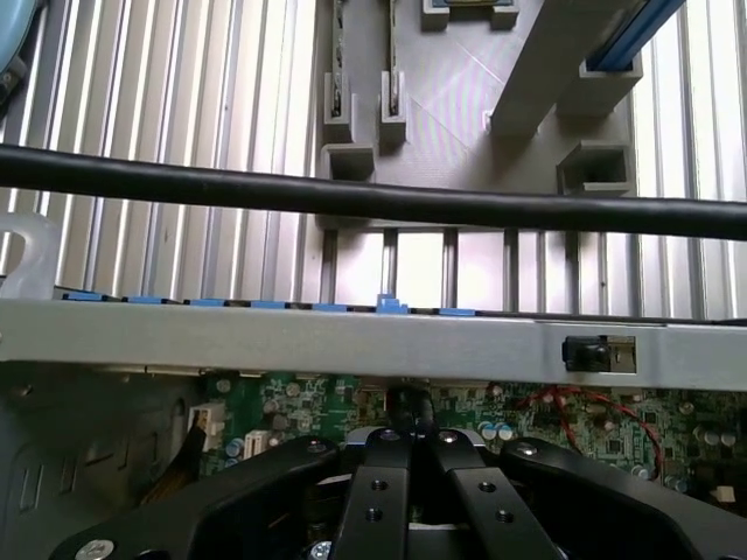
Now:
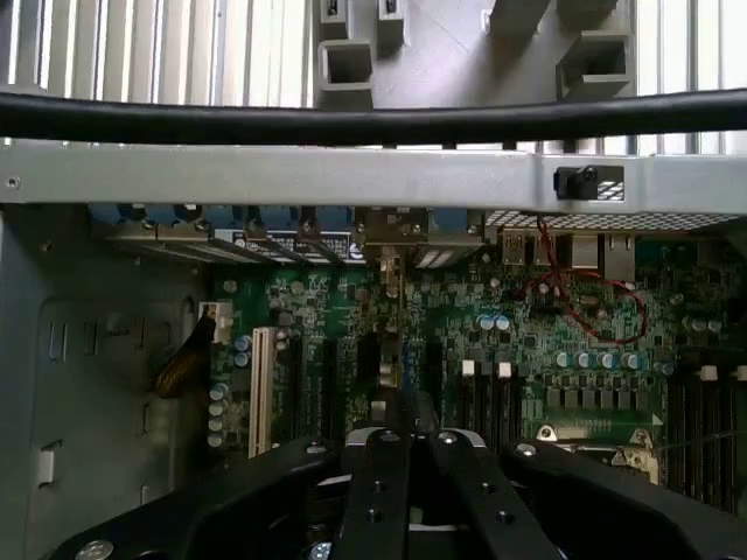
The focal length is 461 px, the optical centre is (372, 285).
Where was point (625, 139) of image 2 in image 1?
[626, 236]
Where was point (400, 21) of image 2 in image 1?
[403, 123]
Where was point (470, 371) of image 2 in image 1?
hidden
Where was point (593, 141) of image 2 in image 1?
[595, 237]
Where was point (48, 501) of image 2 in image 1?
out of view
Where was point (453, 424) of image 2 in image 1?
hidden
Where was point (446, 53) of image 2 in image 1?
[448, 152]
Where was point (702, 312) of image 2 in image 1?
[713, 423]
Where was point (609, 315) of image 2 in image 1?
[617, 425]
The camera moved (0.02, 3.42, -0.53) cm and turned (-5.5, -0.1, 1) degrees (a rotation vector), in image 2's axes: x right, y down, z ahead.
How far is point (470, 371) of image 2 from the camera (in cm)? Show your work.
Same point in image 1: hidden, so can't triangulate
Depth: about 25.6 cm
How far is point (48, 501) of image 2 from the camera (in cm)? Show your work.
Same point in image 1: out of view, so can't triangulate
Depth: about 15.9 cm
